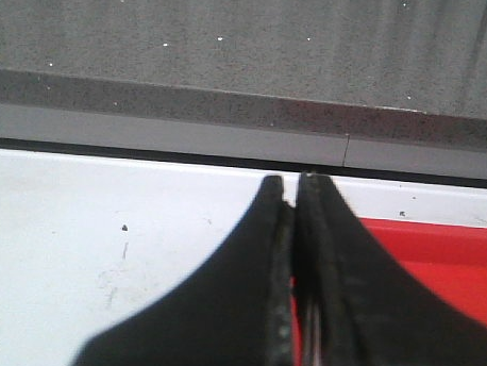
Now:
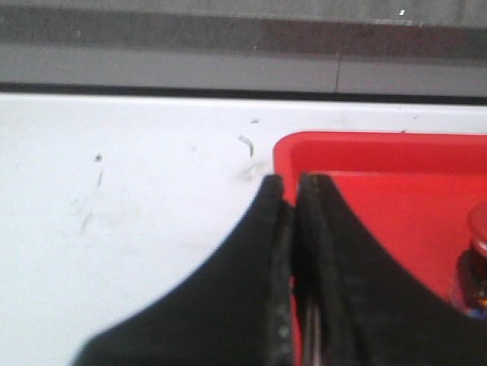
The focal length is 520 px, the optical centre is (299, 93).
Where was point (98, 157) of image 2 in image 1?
[124, 228]
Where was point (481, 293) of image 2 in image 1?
out of view
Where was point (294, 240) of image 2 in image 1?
on the gripper
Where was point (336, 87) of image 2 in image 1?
[344, 162]
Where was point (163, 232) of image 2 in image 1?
hidden
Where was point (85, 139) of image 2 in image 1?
[114, 204]
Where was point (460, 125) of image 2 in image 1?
[457, 207]
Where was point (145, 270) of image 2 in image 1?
hidden
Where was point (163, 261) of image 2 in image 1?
hidden
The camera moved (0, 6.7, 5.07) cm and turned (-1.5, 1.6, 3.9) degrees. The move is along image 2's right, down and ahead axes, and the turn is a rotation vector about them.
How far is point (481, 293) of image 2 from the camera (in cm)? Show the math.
In image 1: out of view, so can't triangulate
Depth by eye ≈ 28.3 cm
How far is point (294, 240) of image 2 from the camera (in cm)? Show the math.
In image 1: it moves with the camera, so can't triangulate
Depth by eye ≈ 10.8 cm
